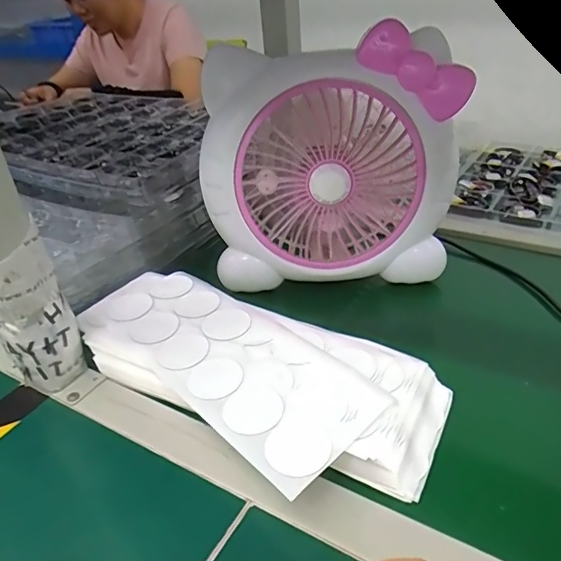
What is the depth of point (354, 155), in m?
0.468
